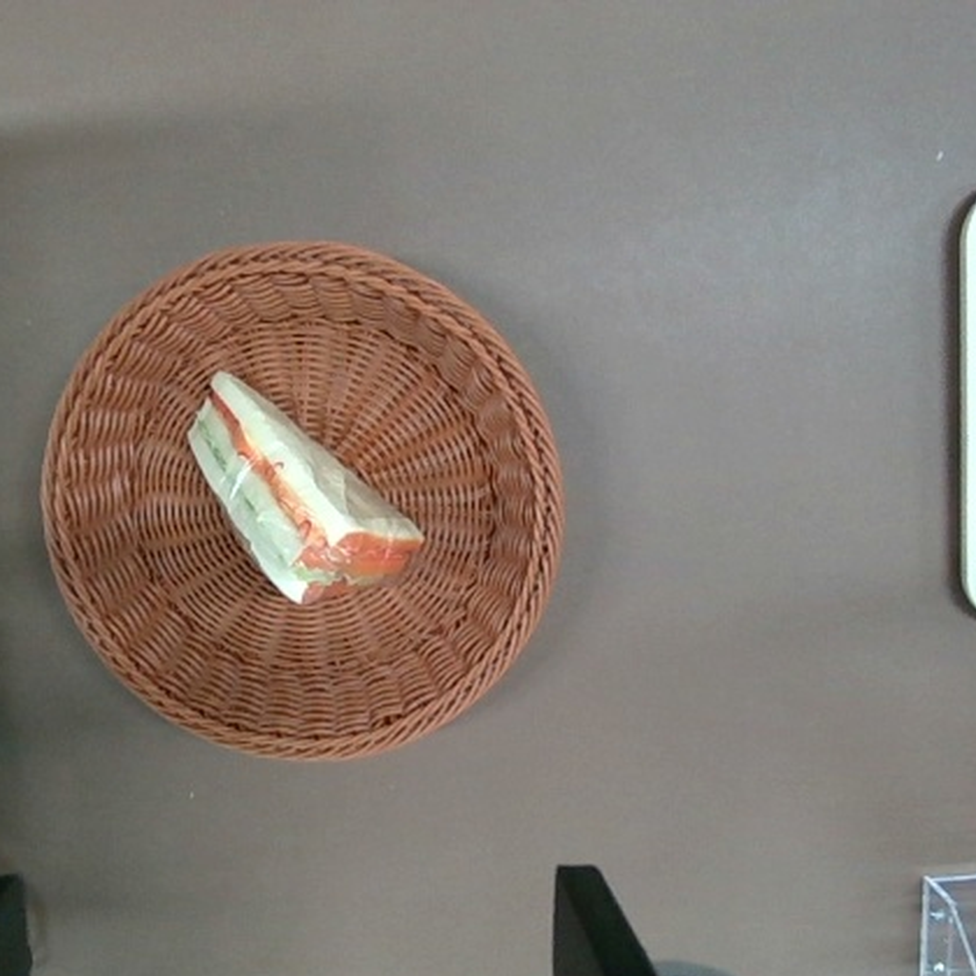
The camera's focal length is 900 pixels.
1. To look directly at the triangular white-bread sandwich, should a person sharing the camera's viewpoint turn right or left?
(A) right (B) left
B
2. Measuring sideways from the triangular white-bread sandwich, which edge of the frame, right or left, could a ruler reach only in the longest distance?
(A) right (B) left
A
